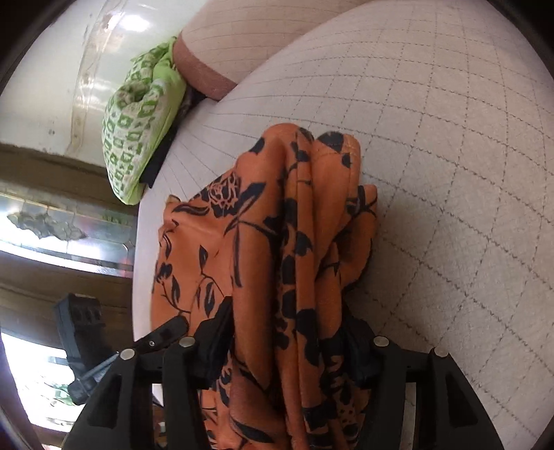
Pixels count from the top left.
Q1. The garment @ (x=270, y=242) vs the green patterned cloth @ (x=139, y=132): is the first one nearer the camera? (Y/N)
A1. Y

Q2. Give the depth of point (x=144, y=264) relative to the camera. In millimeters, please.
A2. ~486 millimeters

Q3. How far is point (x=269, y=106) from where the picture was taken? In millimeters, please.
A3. ~245 millimeters

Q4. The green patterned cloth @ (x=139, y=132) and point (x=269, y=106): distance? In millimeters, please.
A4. ~346 millimeters

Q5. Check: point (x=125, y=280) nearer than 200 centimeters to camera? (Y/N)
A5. Y

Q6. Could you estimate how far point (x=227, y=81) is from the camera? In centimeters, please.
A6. ~37.3 centimeters

